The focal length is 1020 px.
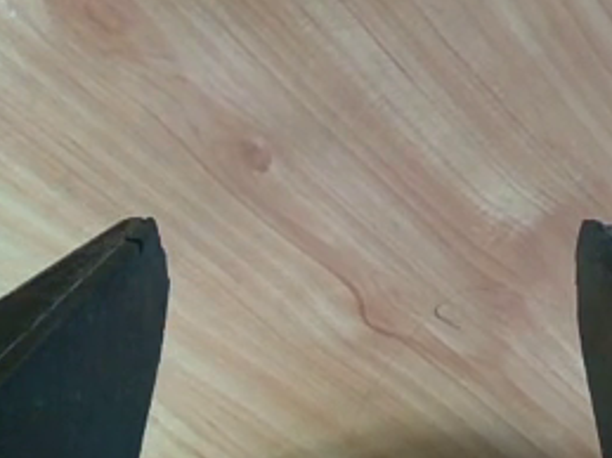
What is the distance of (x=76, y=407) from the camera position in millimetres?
108

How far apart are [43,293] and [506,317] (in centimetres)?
17.5

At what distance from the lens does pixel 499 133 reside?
23.2 cm

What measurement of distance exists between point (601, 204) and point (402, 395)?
74 mm

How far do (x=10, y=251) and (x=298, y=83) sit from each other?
0.233ft

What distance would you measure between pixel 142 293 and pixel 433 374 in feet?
0.498

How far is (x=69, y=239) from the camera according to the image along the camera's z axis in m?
0.224

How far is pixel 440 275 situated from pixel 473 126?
0.042 metres

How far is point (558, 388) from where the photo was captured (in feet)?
0.950

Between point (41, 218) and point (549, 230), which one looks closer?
point (41, 218)

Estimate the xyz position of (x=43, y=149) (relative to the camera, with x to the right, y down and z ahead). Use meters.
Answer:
(-0.053, -0.016, 0.209)

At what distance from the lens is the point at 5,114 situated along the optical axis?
202 millimetres

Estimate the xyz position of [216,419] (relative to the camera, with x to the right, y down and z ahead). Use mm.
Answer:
(-22, 47, 265)

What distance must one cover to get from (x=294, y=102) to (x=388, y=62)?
22 millimetres

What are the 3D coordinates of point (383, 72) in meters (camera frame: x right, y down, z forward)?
(0.017, -0.034, 0.215)

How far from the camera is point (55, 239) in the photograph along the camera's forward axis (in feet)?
0.731

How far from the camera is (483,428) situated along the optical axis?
0.292m

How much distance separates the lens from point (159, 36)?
20.0 cm

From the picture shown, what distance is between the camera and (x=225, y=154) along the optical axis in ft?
0.718
